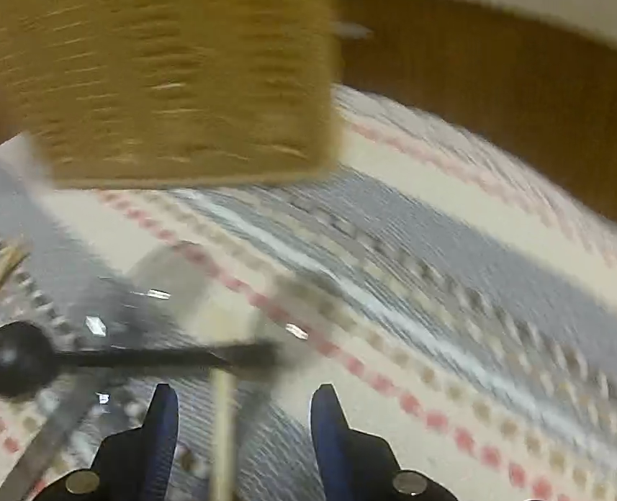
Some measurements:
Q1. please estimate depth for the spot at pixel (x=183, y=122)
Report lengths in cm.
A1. 22.1 cm.

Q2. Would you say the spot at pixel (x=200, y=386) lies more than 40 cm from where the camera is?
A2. Nope.

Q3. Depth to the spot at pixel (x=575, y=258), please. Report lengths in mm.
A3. 206 mm.

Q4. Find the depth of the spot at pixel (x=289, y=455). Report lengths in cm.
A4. 15.4 cm.

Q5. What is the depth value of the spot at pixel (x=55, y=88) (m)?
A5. 0.203 m.

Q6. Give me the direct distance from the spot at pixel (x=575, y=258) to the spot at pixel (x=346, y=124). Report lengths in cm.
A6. 15.8 cm.

